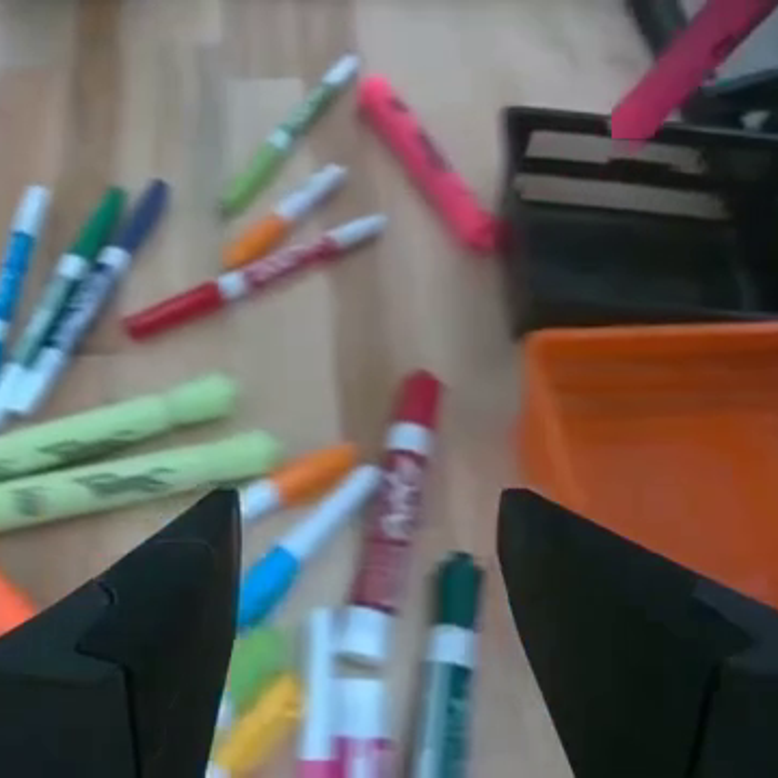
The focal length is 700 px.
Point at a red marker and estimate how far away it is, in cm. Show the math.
Position in the image: (260, 273)
Edges: (127, 332), (385, 220)
Size in pixels = sqrt((385 - 127)^2 + (332 - 220)^2) = 281 px
Actual size: about 13.6 cm
Depth = focal length * actual size / size in pixels = 700 * 13.6 / 281 = 33.9 cm
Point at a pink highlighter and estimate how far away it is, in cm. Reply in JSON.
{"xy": [470, 223], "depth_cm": 34.2}
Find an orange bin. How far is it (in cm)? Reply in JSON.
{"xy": [744, 441], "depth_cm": 30.5}
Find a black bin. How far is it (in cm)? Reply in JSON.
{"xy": [677, 230], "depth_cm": 36.5}
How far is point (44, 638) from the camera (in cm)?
6.2
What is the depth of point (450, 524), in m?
0.28
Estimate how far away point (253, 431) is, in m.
0.29
